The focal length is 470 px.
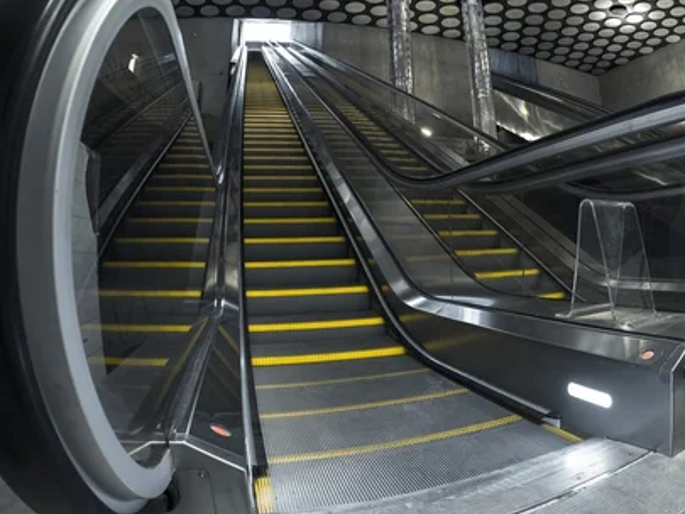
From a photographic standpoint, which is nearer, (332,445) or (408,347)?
(332,445)

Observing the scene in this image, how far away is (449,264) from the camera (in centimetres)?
339

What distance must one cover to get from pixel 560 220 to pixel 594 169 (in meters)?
0.44

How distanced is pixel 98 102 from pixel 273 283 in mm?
2929

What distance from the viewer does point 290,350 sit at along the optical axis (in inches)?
119

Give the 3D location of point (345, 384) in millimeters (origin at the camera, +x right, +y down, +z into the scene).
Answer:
(30, 688, 2576)

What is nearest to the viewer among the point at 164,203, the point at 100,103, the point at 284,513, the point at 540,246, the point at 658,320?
the point at 100,103

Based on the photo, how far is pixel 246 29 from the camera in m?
12.9

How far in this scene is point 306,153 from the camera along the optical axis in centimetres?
644

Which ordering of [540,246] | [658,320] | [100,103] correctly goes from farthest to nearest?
[540,246], [658,320], [100,103]

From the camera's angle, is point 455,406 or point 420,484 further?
point 455,406

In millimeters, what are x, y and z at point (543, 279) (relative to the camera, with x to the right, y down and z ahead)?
(1292, 144, 2894)

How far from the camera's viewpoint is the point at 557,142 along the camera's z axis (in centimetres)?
218

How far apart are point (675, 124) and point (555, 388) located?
1228 mm

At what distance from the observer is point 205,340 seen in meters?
1.76

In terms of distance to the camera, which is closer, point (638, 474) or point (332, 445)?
point (638, 474)

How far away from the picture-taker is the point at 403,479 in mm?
1678

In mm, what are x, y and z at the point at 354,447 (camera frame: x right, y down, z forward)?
(56, 764, 1922)

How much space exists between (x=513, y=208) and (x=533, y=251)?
0.32 metres

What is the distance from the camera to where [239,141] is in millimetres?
5238

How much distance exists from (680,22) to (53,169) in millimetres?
14516

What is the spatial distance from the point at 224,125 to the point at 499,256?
10.3 ft

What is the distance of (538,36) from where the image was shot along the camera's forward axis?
11.8 m
